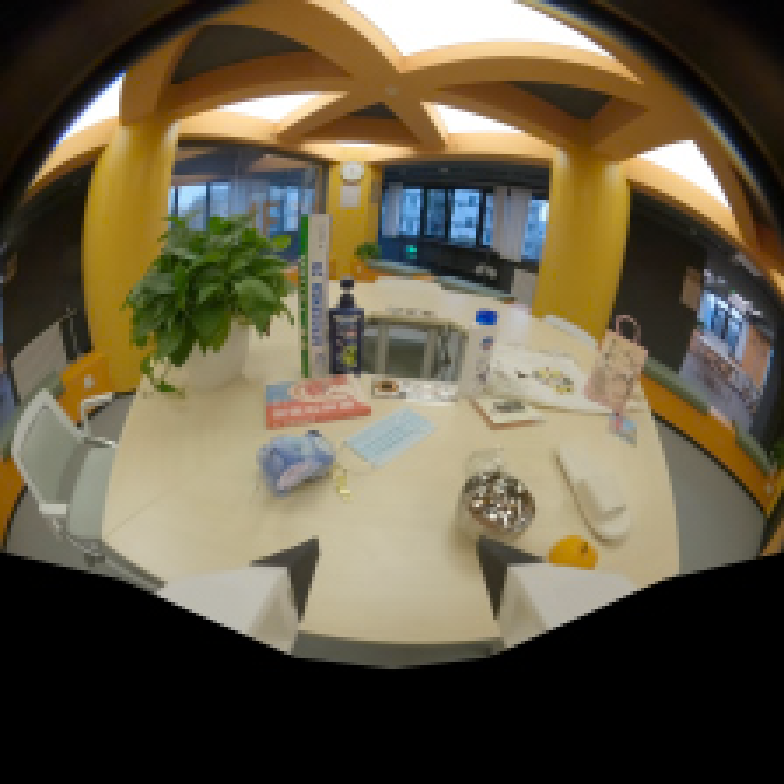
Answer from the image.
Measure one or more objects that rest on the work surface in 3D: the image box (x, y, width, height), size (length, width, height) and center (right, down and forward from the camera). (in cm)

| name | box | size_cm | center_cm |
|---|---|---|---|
| blue pouch | [256, 430, 80, 67] | [10.3, 6.3, 7.2] | [-13.9, 11.3, 42.6] |

